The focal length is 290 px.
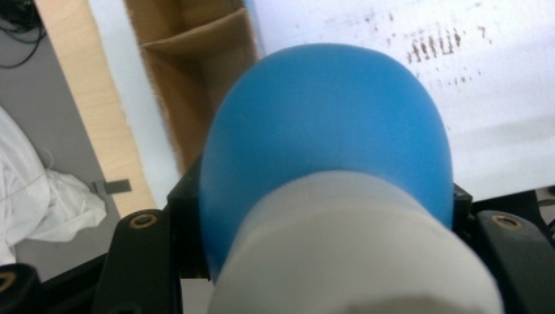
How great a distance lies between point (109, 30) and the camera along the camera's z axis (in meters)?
0.40

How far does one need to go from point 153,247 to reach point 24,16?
4.727 ft

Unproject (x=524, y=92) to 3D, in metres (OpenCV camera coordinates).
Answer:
(0.342, -0.091, 0.392)

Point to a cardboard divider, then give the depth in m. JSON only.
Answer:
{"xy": [196, 35], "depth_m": 0.252}

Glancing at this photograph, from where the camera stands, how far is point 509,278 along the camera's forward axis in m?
0.06

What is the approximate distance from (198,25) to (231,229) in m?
0.38

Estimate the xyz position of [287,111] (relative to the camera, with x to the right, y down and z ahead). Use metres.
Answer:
(0.003, -0.012, 0.078)

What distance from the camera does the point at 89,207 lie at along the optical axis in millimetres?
1170

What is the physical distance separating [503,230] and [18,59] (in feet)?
4.96

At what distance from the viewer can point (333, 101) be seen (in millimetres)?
78

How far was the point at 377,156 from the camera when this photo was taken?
7.5 centimetres

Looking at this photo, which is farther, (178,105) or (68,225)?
(68,225)

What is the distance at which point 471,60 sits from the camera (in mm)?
385

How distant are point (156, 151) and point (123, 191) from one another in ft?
0.34

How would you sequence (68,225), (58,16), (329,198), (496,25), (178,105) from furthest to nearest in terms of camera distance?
(68,225)
(58,16)
(496,25)
(178,105)
(329,198)

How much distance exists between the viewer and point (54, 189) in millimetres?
1137

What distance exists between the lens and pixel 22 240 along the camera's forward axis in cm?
118.8

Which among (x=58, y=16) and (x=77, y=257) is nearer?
(x=58, y=16)
